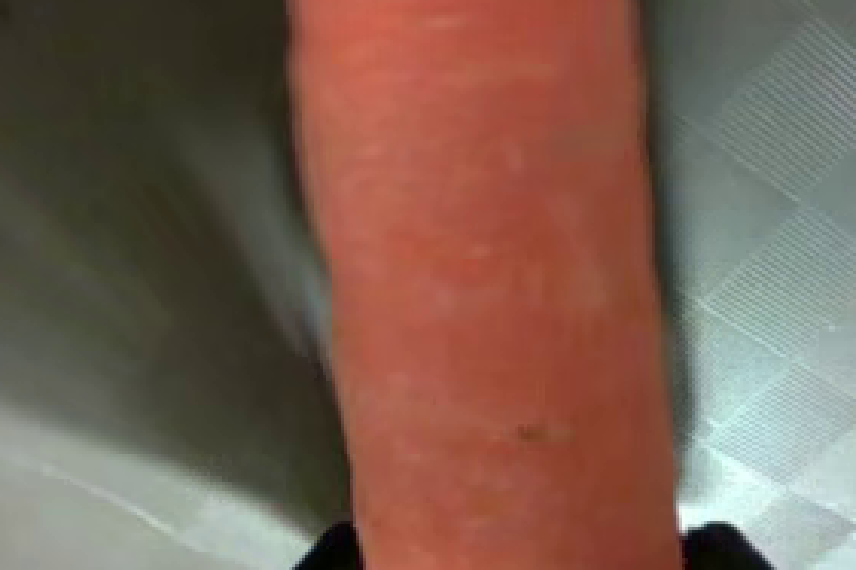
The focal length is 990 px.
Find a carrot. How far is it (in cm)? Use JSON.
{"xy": [461, 56], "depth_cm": 6.1}
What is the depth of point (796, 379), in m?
0.094
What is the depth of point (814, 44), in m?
0.076
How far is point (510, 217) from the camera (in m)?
0.064
